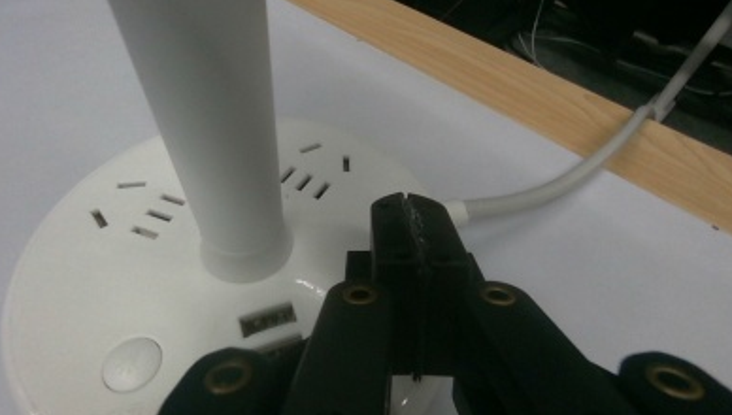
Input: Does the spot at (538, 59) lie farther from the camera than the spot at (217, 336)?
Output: Yes
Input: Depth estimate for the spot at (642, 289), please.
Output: 14.9 centimeters
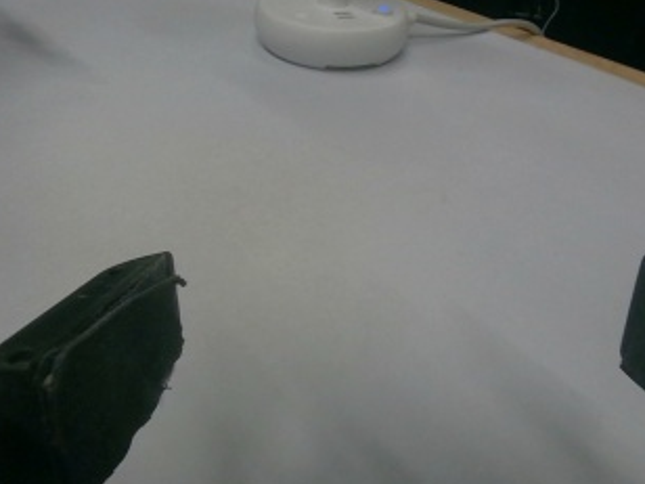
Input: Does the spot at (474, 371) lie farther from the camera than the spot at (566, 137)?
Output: No
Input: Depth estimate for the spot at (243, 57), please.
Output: 33.6 centimeters
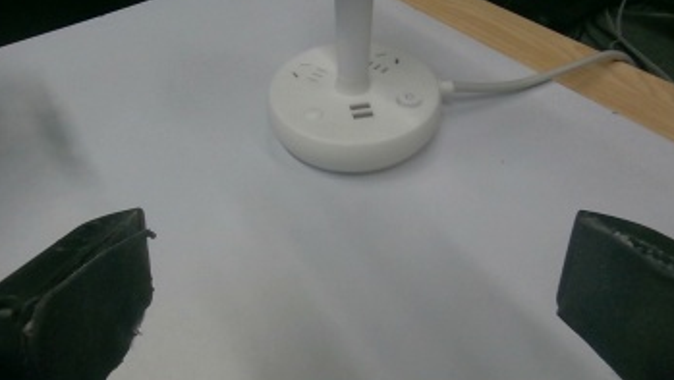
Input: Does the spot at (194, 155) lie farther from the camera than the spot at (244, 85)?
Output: No
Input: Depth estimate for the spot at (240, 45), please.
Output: 37.9 centimeters
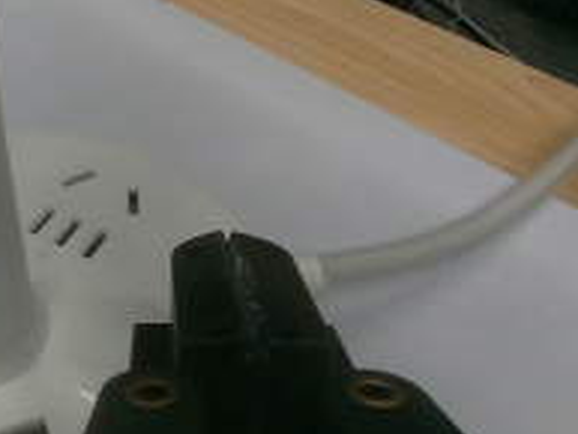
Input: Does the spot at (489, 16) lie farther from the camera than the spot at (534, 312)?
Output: Yes
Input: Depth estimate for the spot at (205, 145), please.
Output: 19.9 centimeters
